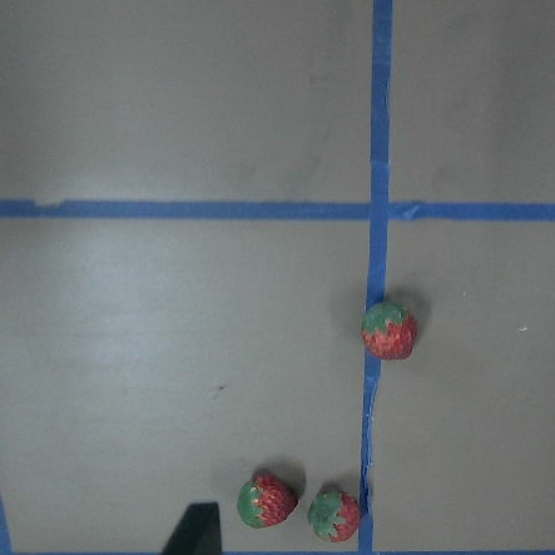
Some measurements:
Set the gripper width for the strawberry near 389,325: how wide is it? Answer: About 0.030 meters
